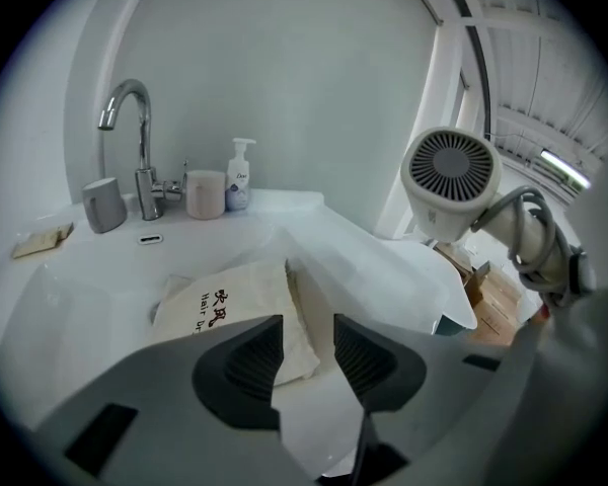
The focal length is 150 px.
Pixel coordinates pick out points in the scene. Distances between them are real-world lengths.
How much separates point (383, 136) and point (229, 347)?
3.454ft

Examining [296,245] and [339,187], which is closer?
[296,245]

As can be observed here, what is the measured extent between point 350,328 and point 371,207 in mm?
1082

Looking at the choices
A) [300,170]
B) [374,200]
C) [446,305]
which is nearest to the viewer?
[446,305]

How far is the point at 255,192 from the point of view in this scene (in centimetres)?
41.4

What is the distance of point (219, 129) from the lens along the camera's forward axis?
37.6cm

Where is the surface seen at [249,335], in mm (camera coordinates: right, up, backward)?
(-28, -48, -70)

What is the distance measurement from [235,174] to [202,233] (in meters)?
0.149

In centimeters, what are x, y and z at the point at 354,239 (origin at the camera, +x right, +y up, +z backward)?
(13.3, 0.9, -39.3)

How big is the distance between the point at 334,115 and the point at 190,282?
776 mm

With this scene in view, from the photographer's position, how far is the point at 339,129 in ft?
1.874

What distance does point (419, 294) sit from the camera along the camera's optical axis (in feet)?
0.782

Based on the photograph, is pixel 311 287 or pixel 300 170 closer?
pixel 311 287

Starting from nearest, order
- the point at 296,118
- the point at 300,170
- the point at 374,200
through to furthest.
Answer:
the point at 296,118 < the point at 300,170 < the point at 374,200

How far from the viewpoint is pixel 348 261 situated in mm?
306

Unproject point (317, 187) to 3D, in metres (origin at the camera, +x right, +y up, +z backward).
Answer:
(0.063, 0.260, -0.690)

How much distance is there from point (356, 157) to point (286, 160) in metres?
0.393

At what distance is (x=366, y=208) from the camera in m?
0.979

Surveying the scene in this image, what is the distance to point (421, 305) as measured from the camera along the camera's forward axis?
0.707ft

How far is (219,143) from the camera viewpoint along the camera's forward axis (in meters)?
0.401

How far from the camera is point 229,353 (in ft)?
0.172

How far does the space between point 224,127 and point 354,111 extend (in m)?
0.561

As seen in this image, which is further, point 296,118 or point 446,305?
point 296,118
